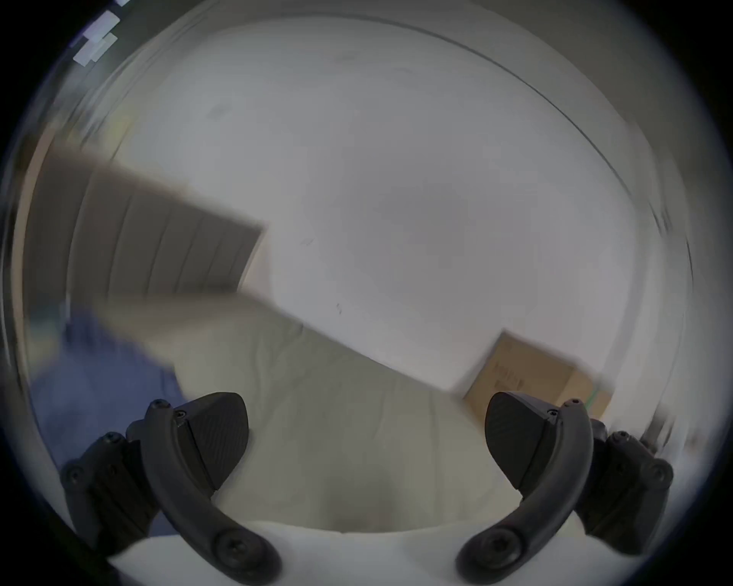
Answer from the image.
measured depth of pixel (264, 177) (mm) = 1107
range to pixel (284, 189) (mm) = 1112
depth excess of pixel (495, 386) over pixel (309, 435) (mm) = 534
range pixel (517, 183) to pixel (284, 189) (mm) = 1438
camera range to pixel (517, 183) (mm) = 1041
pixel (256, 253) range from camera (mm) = 1145
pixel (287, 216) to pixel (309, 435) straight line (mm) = 1083
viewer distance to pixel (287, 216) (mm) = 1127
